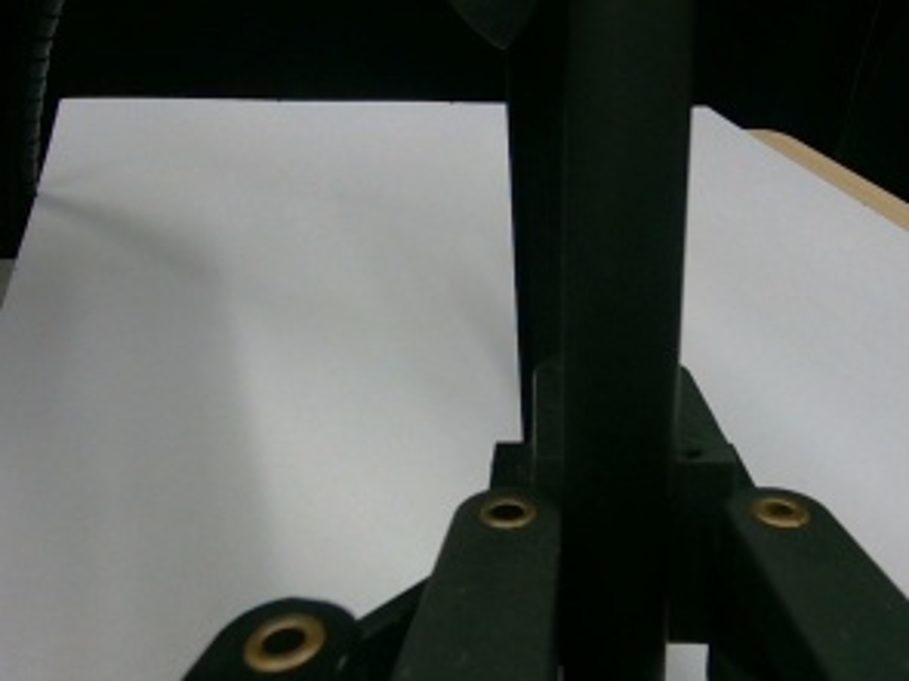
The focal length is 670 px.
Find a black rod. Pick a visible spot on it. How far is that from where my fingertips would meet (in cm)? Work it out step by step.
Where the fingertips would meet: pixel (603, 407), depth ≈ 11.2 cm
Black rod: pixel (627, 35), depth ≈ 6.3 cm
Ahead = object depth - fingertip depth = 6.3 - 11.2 = -4.9 cm
Right of the fingertips ≈ -0.2 cm
Down from the fingertips ≈ -3.8 cm
Total distance = √(ahead² + right² + down²) = √((-4.9)² + (-0.2)² + (-3.8)²) = 6.2 cm
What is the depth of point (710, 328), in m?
0.319
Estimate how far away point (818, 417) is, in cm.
27.6
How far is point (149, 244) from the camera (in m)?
0.307
